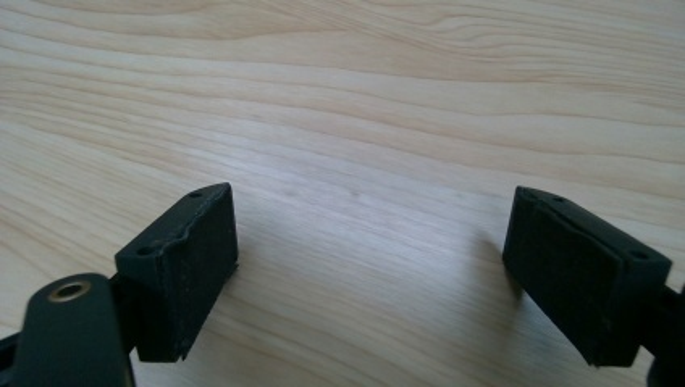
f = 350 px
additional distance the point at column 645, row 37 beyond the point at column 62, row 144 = 29 millimetres.
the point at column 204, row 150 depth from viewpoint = 118 millimetres.
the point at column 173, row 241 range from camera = 63 millimetres.
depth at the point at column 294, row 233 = 105 millimetres.
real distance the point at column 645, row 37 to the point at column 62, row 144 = 231 millimetres.
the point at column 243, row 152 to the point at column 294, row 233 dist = 35 millimetres.
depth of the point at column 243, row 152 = 118 millimetres.
